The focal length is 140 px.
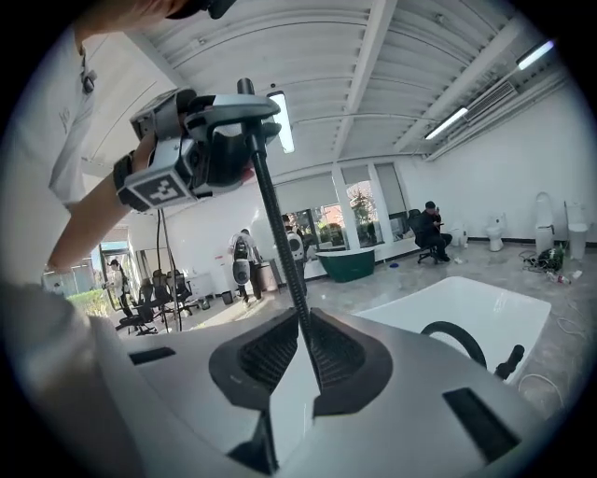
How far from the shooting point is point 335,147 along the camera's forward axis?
8.865 ft

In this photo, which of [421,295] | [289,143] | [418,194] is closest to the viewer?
[421,295]

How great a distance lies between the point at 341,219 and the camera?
3.515 m

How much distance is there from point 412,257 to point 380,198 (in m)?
1.692

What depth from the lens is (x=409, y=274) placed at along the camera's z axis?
2.219 metres

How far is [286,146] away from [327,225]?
212.8 cm

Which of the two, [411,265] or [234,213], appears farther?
[234,213]

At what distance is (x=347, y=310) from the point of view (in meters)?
1.838

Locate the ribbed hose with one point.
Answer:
(276, 223)

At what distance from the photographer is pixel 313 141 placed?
2.463 m

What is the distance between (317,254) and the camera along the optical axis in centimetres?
303.5

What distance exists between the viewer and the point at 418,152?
2.878 meters

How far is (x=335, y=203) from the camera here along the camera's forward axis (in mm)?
3467

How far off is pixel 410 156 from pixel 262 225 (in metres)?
4.602

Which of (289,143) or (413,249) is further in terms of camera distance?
(413,249)

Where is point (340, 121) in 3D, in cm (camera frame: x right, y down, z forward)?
(68.0, -208.3, 196.4)

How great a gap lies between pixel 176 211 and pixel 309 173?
159.75 inches

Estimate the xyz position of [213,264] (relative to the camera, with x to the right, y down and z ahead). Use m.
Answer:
(-2.427, 0.627, 3.470)
